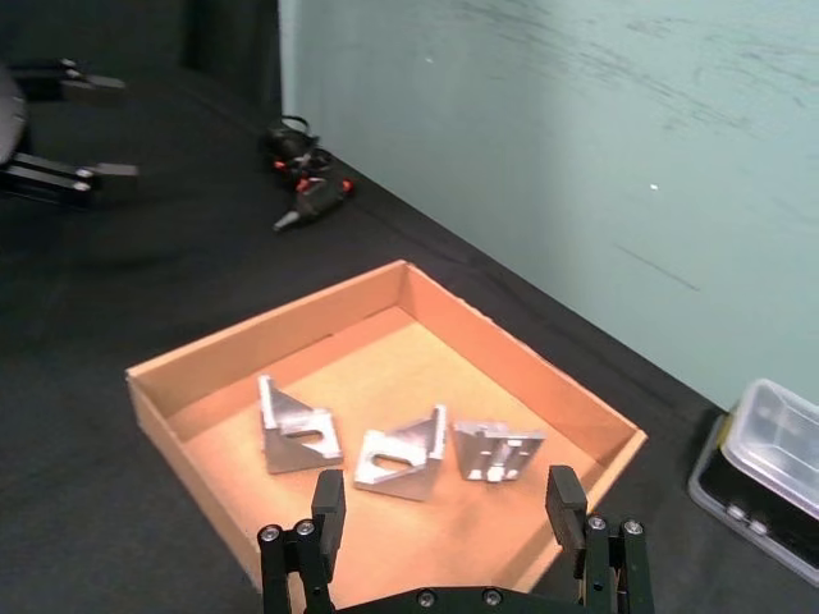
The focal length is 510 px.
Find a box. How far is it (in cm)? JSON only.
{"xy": [381, 346], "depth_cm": 35.4}
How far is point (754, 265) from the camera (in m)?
0.558
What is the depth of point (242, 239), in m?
0.421
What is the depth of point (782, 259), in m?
0.538
